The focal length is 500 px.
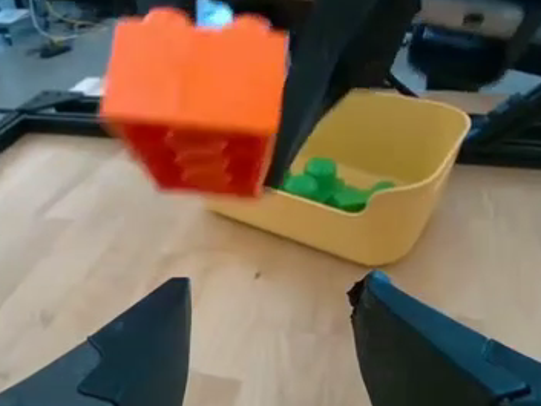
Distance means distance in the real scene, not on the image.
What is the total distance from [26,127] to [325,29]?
0.533 m

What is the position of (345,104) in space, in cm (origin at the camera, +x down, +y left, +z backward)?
(-8.6, -6.5, -45.0)

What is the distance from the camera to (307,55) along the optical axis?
0.483 feet

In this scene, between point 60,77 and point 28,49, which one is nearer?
point 60,77

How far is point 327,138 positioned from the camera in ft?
1.554

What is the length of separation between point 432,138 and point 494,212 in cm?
8.0

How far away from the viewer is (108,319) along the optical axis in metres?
0.334

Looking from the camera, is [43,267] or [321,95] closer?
[321,95]

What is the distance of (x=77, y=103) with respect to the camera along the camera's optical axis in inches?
23.75

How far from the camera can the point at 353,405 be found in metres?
0.279

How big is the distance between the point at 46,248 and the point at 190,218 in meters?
0.124

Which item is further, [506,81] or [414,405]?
[506,81]

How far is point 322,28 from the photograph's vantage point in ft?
0.485

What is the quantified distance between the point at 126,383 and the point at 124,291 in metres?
0.312

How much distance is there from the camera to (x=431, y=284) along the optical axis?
0.358 meters

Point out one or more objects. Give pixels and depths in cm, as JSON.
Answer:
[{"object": "orange block", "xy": [195, 103], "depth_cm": 9.0}]

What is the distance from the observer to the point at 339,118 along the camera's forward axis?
45.9 cm

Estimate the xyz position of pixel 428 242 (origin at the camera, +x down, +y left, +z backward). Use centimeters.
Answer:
(3.1, -12.1, -39.6)
